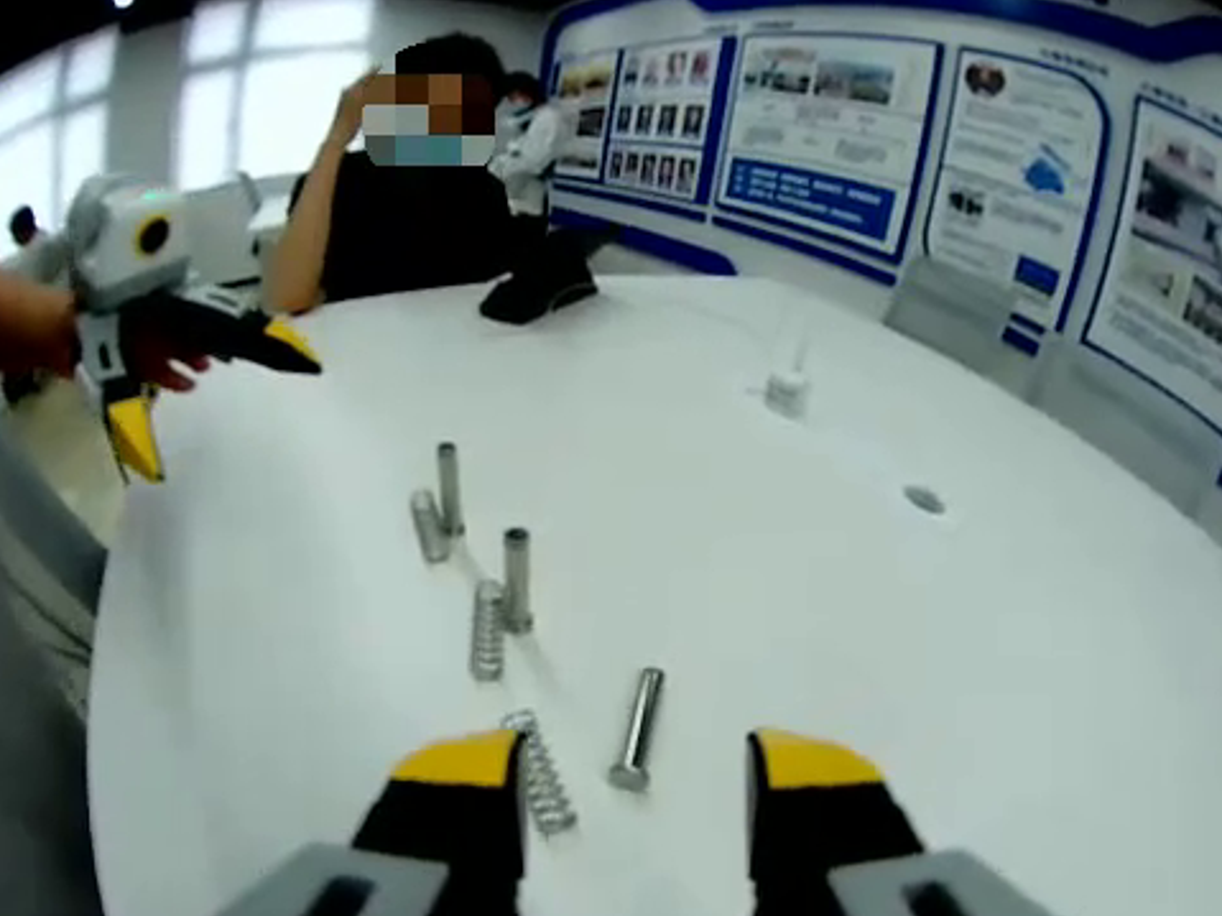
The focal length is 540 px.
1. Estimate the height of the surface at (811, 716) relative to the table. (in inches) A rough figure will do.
0 in
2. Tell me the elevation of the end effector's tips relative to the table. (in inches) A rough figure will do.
3 in
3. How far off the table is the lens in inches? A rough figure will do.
8 in
